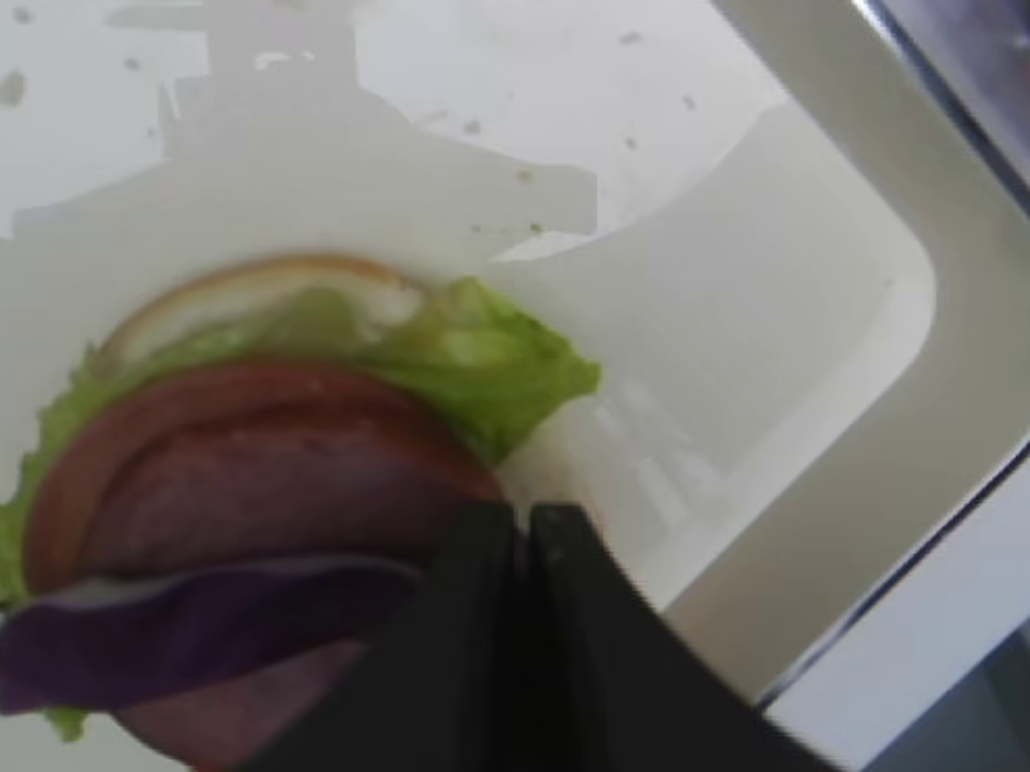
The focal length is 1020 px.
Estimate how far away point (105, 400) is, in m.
0.138
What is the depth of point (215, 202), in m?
0.151
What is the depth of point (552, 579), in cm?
9.6
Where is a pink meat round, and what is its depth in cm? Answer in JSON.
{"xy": [267, 485], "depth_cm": 12.9}
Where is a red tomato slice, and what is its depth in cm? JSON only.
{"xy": [67, 496], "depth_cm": 13.6}
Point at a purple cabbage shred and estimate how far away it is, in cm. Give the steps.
Position in the image: (184, 629)
Endpoints: (186, 573), (212, 684)
Span in pixels = sqrt((212 - 186)^2 + (684 - 573)^2) = 114 px
True span ≈ 1.4 cm
Distance from the camera = focal length * true span / span in pixels = 1020 * 1.4 / 114 = 12.5 cm
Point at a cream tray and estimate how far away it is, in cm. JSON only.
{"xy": [785, 371], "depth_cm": 18.3}
